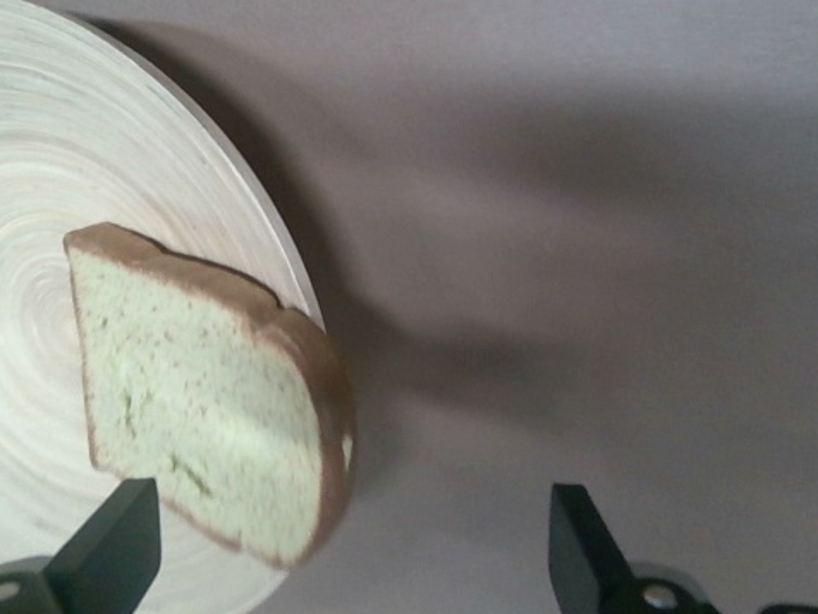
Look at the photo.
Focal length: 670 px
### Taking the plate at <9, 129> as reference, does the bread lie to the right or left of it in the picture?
Right

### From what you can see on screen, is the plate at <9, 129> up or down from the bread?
Up

